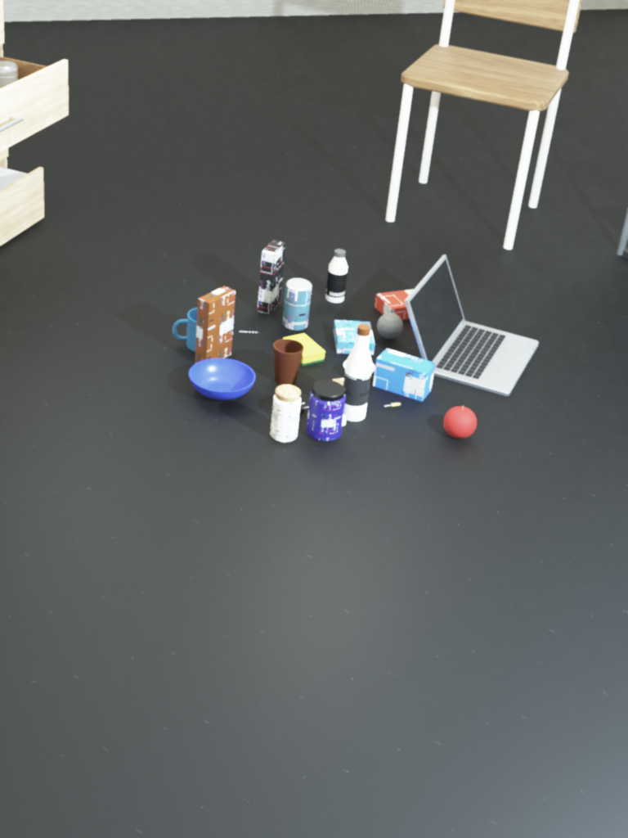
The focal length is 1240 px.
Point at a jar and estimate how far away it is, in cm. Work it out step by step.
Location: (285, 413)
Edges: (283, 442), (288, 385)
Apparent span = √((288 - 283)² + (442 - 385)²) = 57 px
Real span ≈ 12.8 cm
Depth = focal length × real span / apparent span = 1240 × 12.8 / 57 = 278.5 cm
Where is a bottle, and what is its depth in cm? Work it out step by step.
Location: (358, 376)
Edges: (345, 370), (371, 374)
Apparent span = √((371 - 345)² + (374 - 370)²) = 26 px
Real span ≈ 5.7 cm
Depth = focal length × real span / apparent span = 1240 × 5.7 / 26 = 271.8 cm
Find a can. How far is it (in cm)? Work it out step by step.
Location: (297, 304)
Edges: (294, 330), (299, 278)
Apparent span = √((299 - 294)² + (330 - 278)²) = 52 px
Real span ≈ 13.4 cm
Depth = focal length × real span / apparent span = 1240 × 13.4 / 52 = 319.5 cm
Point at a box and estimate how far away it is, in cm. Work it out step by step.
Location: (404, 374)
Edges: (397, 393), (409, 355)
Apparent span = √((409 - 397)² + (393 - 355)²) = 40 px
Real span ≈ 9.4 cm
Depth = focal length × real span / apparent span = 1240 × 9.4 / 40 = 291.4 cm
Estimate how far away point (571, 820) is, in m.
1.92
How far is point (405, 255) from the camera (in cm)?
365.8
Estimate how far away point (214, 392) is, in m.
2.82
